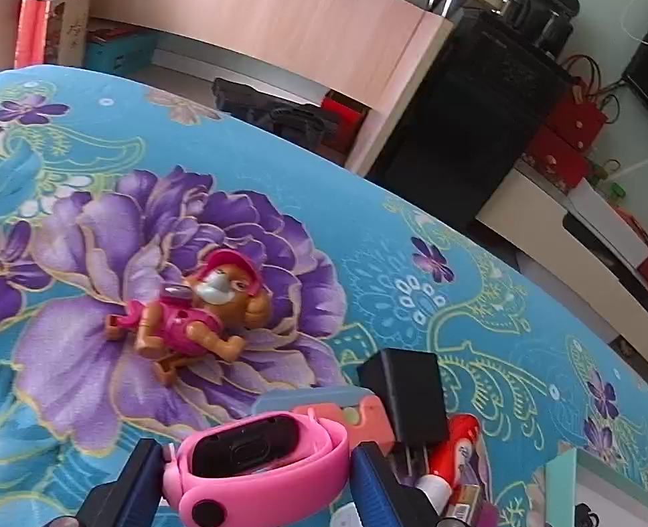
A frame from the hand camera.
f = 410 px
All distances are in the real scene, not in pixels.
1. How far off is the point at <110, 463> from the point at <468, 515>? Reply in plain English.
Straight-line distance, the point at <468, 515> to the point at <110, 463>: 17.6 cm.
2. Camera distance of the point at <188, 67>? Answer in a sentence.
The camera sees the point at <188, 67> at a depth of 146.8 cm.
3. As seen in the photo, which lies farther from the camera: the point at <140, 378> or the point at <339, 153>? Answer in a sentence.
In terms of distance to the camera, between the point at <140, 378> and the point at <339, 153> the larger belongs to the point at <339, 153>.
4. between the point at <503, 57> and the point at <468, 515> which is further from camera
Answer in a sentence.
Out of the point at <503, 57> and the point at <468, 515>, the one further from the camera is the point at <503, 57>.
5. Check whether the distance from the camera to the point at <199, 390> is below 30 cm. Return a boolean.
True
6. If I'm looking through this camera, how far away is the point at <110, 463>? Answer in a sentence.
The point at <110, 463> lies at roughly 13.4 cm from the camera.
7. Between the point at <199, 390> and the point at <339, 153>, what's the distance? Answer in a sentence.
A straight line from the point at <199, 390> to the point at <339, 153> would be 127.7 cm long.
